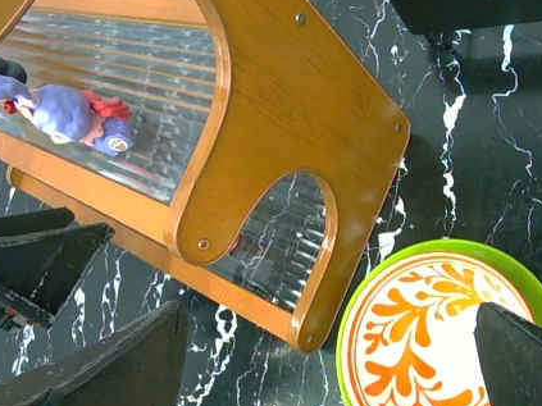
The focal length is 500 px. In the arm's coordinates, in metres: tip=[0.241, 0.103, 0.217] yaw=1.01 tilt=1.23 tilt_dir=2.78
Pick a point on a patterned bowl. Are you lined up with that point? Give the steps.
Patterned bowl: pixel (411, 383)
Going straight down, the gripper lands at: (495, 359)
Offset right in the image: about -0.047 m
Offset up in the image: about -0.014 m
Image right, in the arm's axes = (cos(yaw), sin(yaw)) = (cos(1.01), sin(1.01)) = (0.532, 0.847)
Image up, in the arm's axes = (-sin(yaw), cos(yaw)) = (-0.847, 0.532)
Move = offset right * image right + offset up * image up = -0.047 * (0.532, 0.847) + (-0.014) * (-0.847, 0.532) = (-0.013, -0.047) m
New position = tip + move = (0.241, 0.103) + (-0.013, -0.047) = (0.228, 0.056) m
Length of the move = sqrt((-0.013)^2 + (-0.047)^2) = 0.049 m
Lined up (within 0.02 m)? 0.049 >= 0.02, so no
